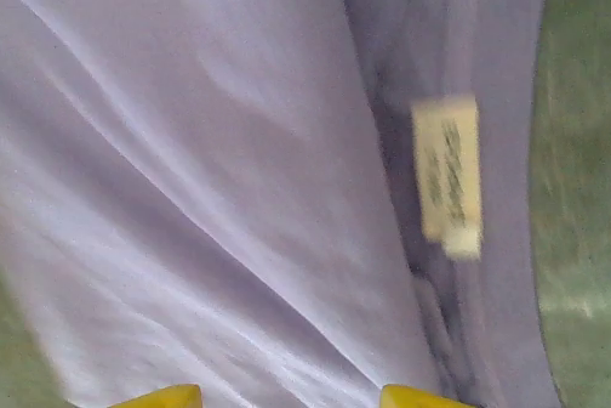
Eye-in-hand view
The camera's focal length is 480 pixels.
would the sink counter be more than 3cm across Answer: Not in view
How long is the white label, measured along its longest visible side? No need to be exact. Answer: About 5cm
